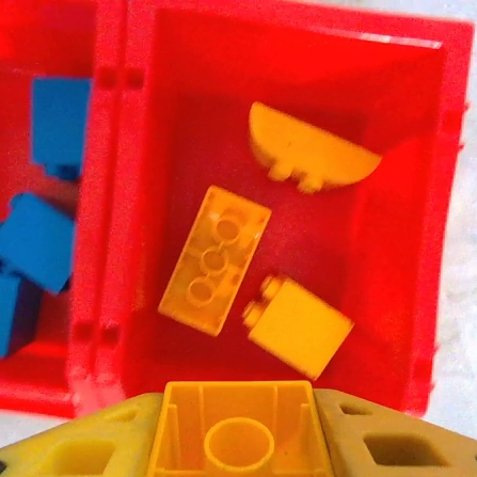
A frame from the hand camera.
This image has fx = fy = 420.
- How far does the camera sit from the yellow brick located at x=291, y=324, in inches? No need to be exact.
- Somewhere near 8 inches.
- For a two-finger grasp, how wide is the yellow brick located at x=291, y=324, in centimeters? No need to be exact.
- I'd say 4 centimeters.
